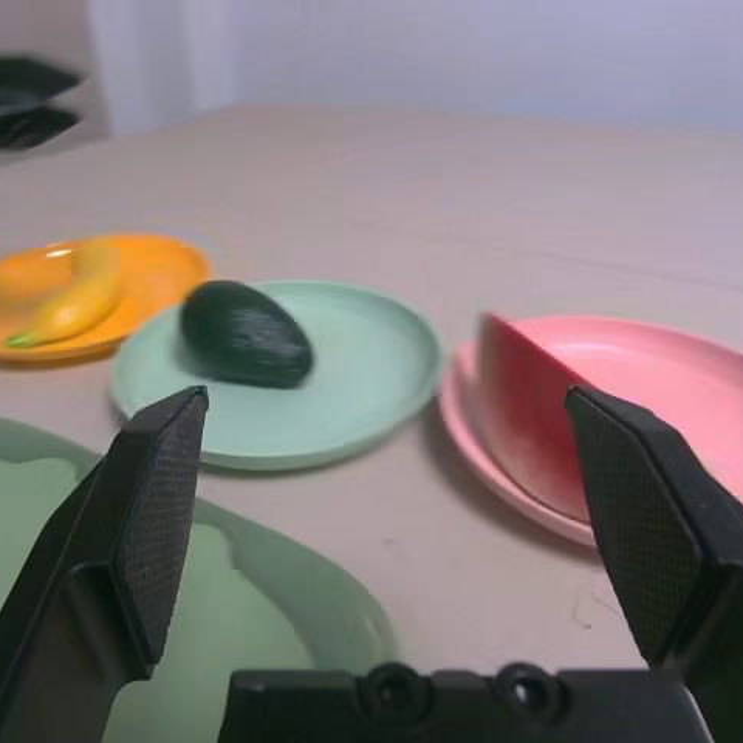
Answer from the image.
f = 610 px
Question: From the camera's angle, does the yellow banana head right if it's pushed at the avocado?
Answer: yes

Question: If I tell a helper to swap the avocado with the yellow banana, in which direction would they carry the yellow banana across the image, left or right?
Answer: right

